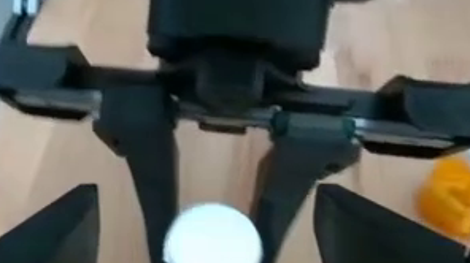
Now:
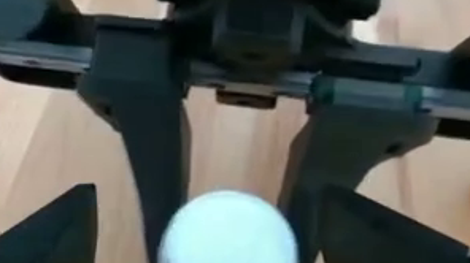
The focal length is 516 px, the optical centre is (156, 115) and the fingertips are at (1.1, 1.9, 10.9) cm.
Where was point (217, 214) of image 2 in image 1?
[203, 221]
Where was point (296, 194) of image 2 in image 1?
[261, 204]
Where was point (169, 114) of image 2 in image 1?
[163, 143]
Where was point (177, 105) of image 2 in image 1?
[169, 135]
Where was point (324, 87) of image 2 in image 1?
[282, 121]
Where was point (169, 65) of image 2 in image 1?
[163, 107]
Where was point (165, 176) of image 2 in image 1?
[162, 192]
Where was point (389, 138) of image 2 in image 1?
[328, 160]
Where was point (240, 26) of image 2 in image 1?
[217, 82]
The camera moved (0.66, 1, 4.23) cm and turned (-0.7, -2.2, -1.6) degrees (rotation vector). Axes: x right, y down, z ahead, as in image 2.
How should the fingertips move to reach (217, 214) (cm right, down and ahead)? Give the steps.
In image 1: (203, 221)
Lens distortion: small
Corrected for the turn = (203, 221) rotated by (0.7, 2.2, 1.6) degrees = (220, 216)
Shift in x = 220 - 217 = 3 px, too small to triangulate
Estimated depth ≈ 10.5 cm
Right of the camera = (x - centre x) · depth / focal length = (217 - 156) · 10.5 / 516 = 1.2 cm
Down from the camera = (y - centre y) · depth / focal length = (214 - 115) · 10.5 / 516 = 2.0 cm
Offset = (right, down, depth) - fingertips = (1.2, 2.0, 10.5) - (1.1, 1.9, 10.9) = (0.1, 0.1, -0.4) cm
Between the fingers? yes
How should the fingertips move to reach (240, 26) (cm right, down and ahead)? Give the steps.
In image 1: (217, 82)
Lens distortion: small
Corrected for the turn = (217, 82) rotated by (0.7, 2.2, 1.6) degrees = (238, 77)
Shift in y = 77 - 26 = 51 px
Pixels from centre = 77 - 115 = -38 px
Depth = (focal length · move down - pixels from centre · move ahead) / shift = (516 · 1 - (-38) · 4.23) / 51 = (516 - (-160.74)) / 51 = 676.74 / 51 = 13.3 cm
Right of the camera = (x - centre x) · depth / focal length = (240 - 156) · 13.3 / 516 = 2.2 cm
Down from the camera = (y - centre y) · depth / focal length = (26 - 115) · 13.3 / 516 = -2.3 cm
Offset = (right, down, depth) - fingertips = (2.2, -2.3, 13.3) - (1.1, 1.9, 10.9) = (1.1, -4.2, 2.4) cm
Between the fingers? no
